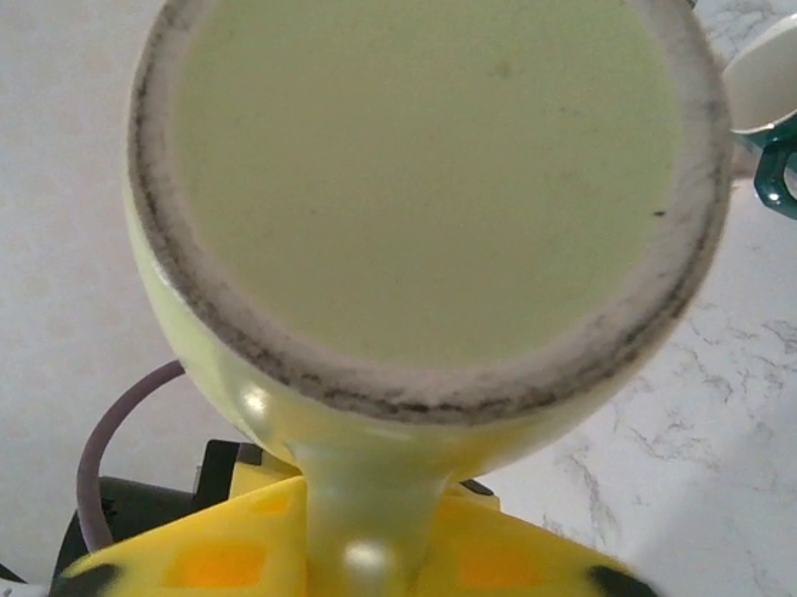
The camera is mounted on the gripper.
Which way, left or right, should the robot turn its wrist to bring the mug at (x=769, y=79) to the middle of the picture? Answer: right
Treating the picture as a map oriented with south at the top, which is further south: the mug or the handle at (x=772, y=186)? Answer: the mug
